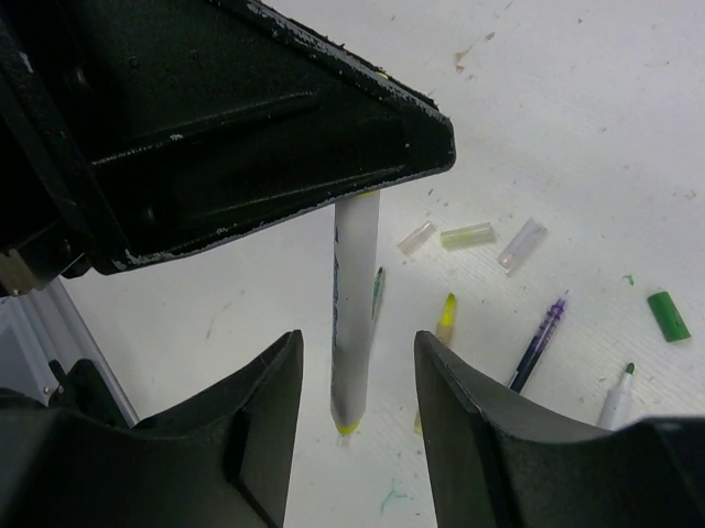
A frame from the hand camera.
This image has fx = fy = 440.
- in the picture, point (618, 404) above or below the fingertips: below
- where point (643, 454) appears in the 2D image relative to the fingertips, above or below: below
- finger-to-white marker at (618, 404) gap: 20.5 centimeters
